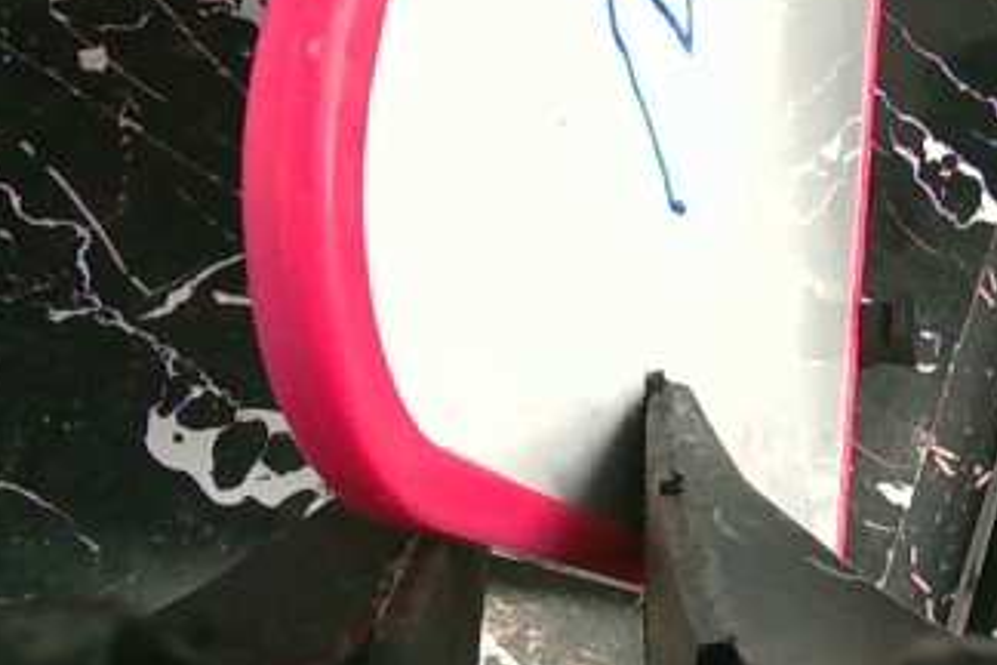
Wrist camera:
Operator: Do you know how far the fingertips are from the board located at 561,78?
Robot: Estimated at 2 inches.
